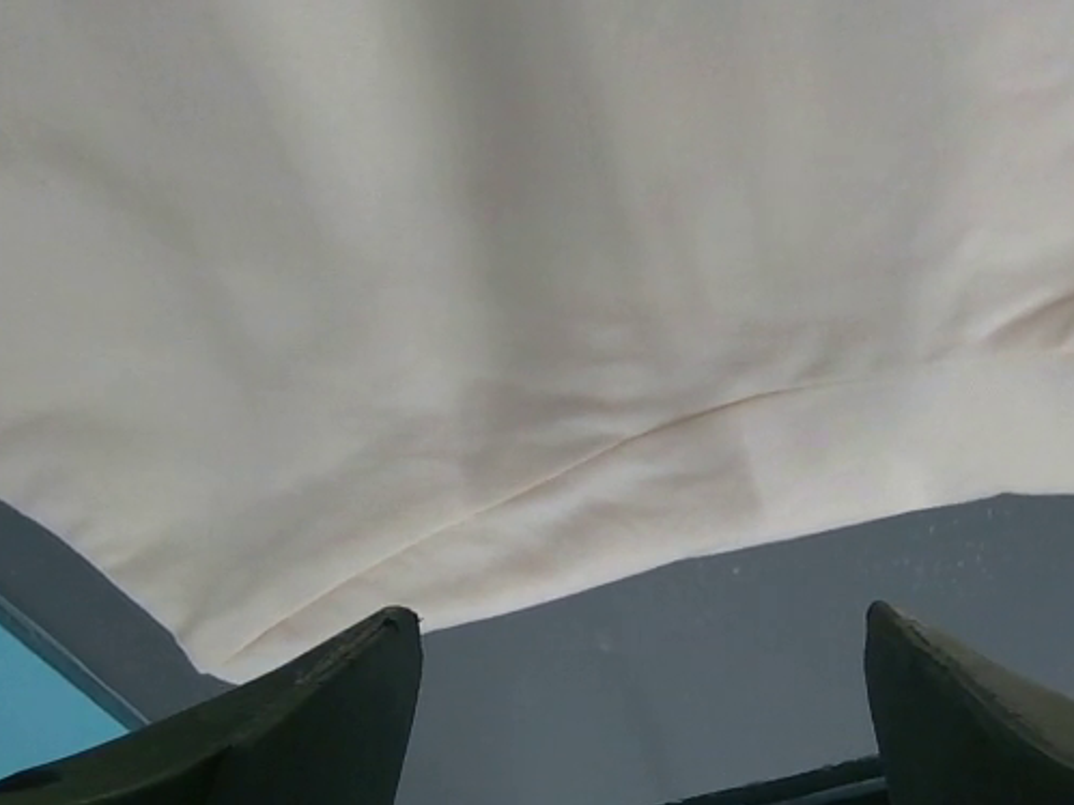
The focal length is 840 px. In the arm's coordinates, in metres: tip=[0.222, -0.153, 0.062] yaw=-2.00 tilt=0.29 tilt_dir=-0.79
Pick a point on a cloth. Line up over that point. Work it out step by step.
Cloth: pixel (457, 311)
Going straight down, the gripper lands at: (621, 504)
Error right in the image ~ -0.030 m
Error up in the image ~ 0.041 m
Image right, in the arm's axes = (cos(yaw), sin(yaw)) = (cos(-2.00), sin(-2.00)) = (-0.416, -0.909)
Image up, in the arm's axes = (-sin(yaw), cos(yaw)) = (0.909, -0.416)
Move = error right * image right + error up * image up = -0.030 * (-0.416, -0.909) + 0.041 * (0.909, -0.416) = (0.050, 0.010) m
New position = tip + move = (0.222, -0.153) + (0.050, 0.010) = (0.272, -0.143) m
Length of the move = sqrt(0.050**2 + 0.010**2) = 0.051 m
Lined up before the move (within 0.02 m)? 0.051 >= 0.02, so no
